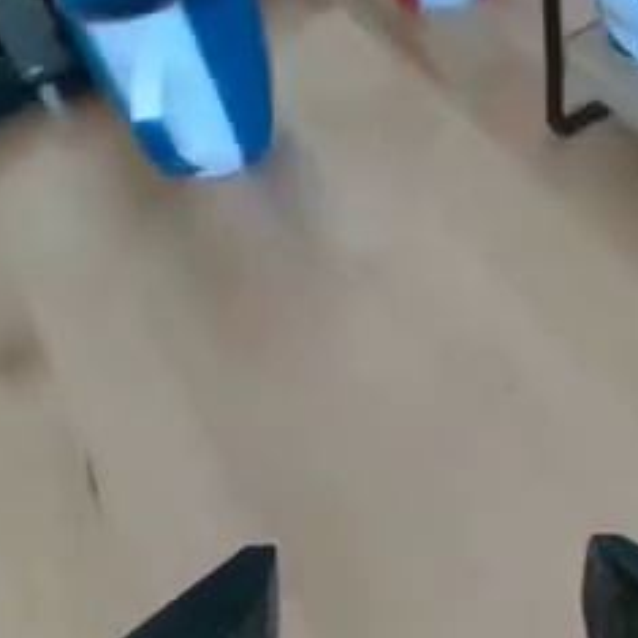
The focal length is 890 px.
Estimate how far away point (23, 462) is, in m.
0.39
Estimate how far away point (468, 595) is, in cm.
30.8
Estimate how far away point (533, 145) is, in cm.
42.1
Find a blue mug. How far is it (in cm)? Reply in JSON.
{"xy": [158, 4], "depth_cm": 40.8}
